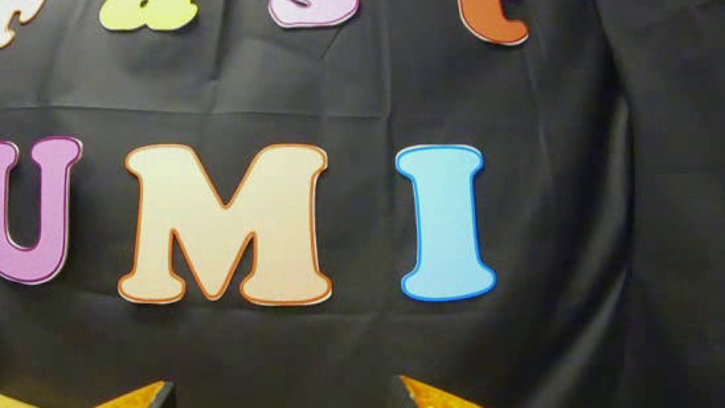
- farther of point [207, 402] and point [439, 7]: point [439, 7]
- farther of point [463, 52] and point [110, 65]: point [463, 52]
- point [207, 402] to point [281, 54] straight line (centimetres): 37
